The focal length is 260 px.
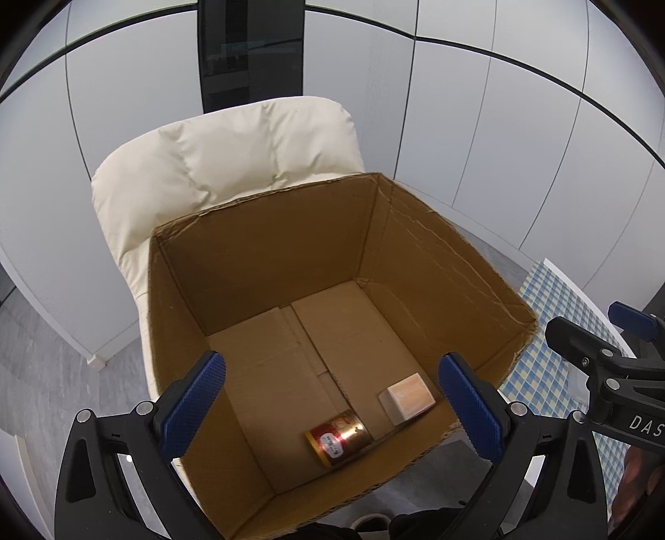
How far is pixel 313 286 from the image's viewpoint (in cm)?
43.0

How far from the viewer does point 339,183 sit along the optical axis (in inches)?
11.93

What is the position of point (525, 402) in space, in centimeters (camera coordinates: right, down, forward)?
(30.5, 19.0, 27.7)

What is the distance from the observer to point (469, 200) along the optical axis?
4.039ft

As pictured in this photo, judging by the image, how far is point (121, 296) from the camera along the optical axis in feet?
2.191

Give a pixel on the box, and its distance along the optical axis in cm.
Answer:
(266,266), 33.9 cm

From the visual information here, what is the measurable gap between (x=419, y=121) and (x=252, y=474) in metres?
1.591

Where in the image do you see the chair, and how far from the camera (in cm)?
[200,166], 36.0 cm

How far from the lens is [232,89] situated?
563 millimetres

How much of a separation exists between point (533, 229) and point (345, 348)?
1.272 metres

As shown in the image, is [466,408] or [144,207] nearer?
[466,408]

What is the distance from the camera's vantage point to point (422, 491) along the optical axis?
51.8cm

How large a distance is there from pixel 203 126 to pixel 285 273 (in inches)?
11.76

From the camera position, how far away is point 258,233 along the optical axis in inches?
11.57

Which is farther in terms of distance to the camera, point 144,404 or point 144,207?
point 144,207

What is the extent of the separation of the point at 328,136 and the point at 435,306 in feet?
1.180

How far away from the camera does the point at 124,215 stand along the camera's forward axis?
278 mm

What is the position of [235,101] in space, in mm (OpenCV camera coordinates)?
(-291, -550, 600)

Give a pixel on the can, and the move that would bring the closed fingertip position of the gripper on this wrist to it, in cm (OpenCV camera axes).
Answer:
[339,438], offset (1.0, 13.9, 11.3)

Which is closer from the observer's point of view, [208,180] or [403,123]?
[208,180]
